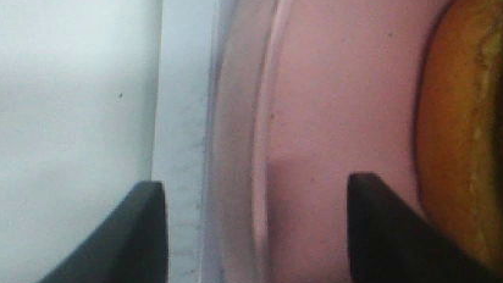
1. Turn this picture through a half turn: is the burger at (497, 143) then on the right or left of it?
A) left B) right
A
2. After a vertical flip (top swapped with bottom), which half of the image would the burger at (497, 143) be in, right or left?
A) right B) left
A
